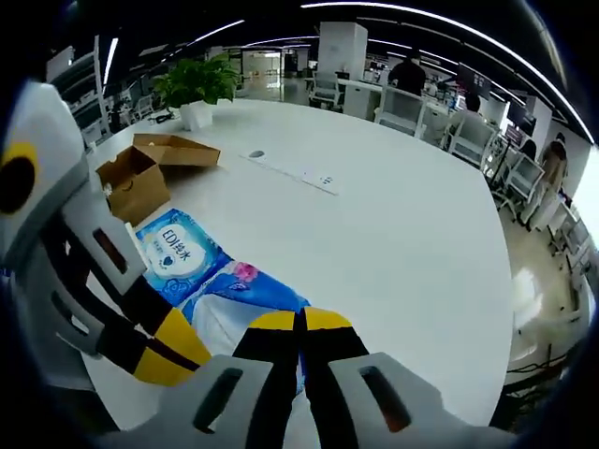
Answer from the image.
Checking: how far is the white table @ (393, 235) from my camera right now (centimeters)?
Its depth is about 30.7 cm.
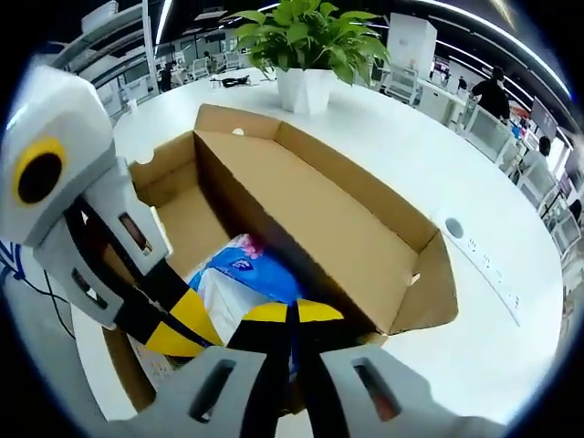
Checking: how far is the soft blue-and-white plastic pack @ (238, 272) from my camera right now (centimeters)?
Its depth is about 13.7 cm.
